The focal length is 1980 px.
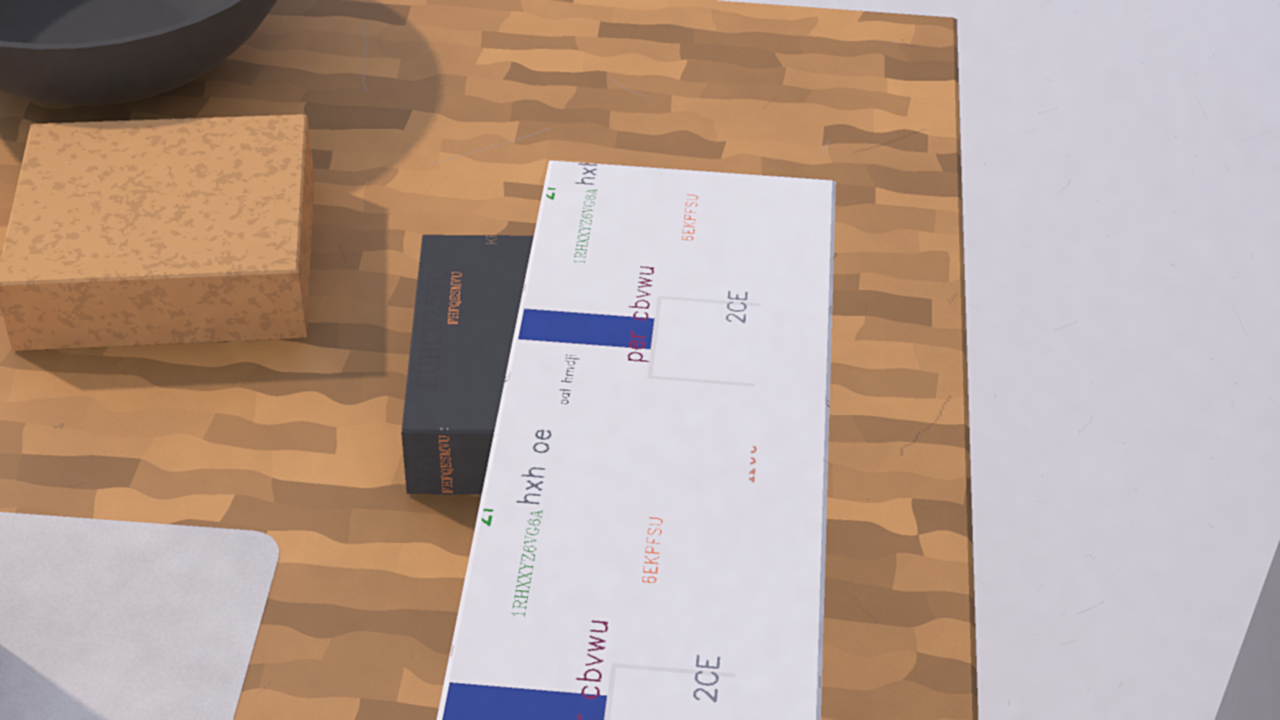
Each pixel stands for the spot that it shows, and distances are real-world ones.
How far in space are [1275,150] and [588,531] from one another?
1.882 meters

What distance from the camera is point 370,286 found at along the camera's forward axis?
657 mm

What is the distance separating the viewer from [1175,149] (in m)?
2.061

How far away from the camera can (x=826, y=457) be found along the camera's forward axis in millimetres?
336

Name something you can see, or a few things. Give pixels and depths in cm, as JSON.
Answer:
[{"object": "box", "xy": [160, 233], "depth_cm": 63.0}]

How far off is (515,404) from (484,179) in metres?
0.366

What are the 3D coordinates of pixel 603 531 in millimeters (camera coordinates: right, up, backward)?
(-6, -28, -322)

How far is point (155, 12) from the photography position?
765mm

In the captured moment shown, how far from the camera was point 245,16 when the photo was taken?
69.5 cm

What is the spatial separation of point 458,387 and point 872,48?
26.4cm

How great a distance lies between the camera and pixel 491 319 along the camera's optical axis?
1.987 ft

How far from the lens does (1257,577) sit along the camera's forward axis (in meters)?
1.635

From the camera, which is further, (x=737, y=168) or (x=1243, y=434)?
(x=1243, y=434)

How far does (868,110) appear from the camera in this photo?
0.735m

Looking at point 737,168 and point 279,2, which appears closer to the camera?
point 737,168

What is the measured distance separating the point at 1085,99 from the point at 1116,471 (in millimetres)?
554

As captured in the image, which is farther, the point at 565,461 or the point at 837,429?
the point at 837,429

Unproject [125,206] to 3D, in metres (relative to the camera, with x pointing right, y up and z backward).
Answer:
(-0.166, 0.050, -0.639)
